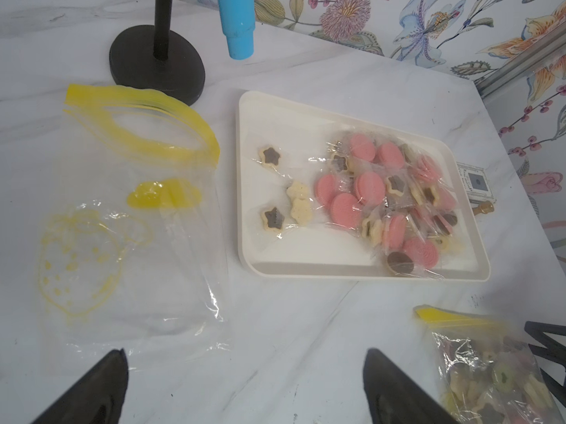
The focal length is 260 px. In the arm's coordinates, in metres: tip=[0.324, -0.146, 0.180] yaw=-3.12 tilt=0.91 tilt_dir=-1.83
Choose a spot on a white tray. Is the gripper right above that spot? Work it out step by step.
White tray: pixel (313, 252)
Where the gripper would land: (183, 345)
Offset right in the image ≈ 0.142 m
Offset up in the image ≈ 0.093 m
Image right, in the arm's axes = (cos(yaw), sin(yaw)) = (cos(-3.12), sin(-3.12)) = (-1.000, -0.022)
Image up, in the arm's axes = (-sin(yaw), cos(yaw)) = (0.022, -1.000)
Move = offset right × image right + offset up × image up = 0.142 × (-1.000, -0.022) + 0.093 × (0.022, -1.000) = (-0.140, -0.096) m
Goal = tip + move = (0.324, -0.146) + (-0.140, -0.096) = (0.184, -0.242) m
Length of the move = √((-0.140)² + (-0.096)²) = 0.170 m
Lined up (within 0.02 m)? 0.170 ≥ 0.02, so no
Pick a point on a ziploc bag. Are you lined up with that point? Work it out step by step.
Ziploc bag: pixel (133, 258)
Where the gripper would land: (183, 345)
Offset right in the image ≈ -0.053 m
Offset up in the image ≈ 0.071 m
Image right, in the arm's axes = (cos(yaw), sin(yaw)) = (cos(-3.12), sin(-3.12)) = (-1.000, -0.022)
Image up, in the arm's axes = (-sin(yaw), cos(yaw)) = (0.022, -1.000)
Move = offset right × image right + offset up × image up = -0.053 × (-1.000, -0.022) + 0.071 × (0.022, -1.000) = (0.055, -0.070) m
Goal = tip + move = (0.324, -0.146) + (0.055, -0.070) = (0.379, -0.216) m
Length of the move = √(0.055² + (-0.070)²) = 0.089 m
Lined up (within 0.02 m)? 0.089 ≥ 0.02, so no
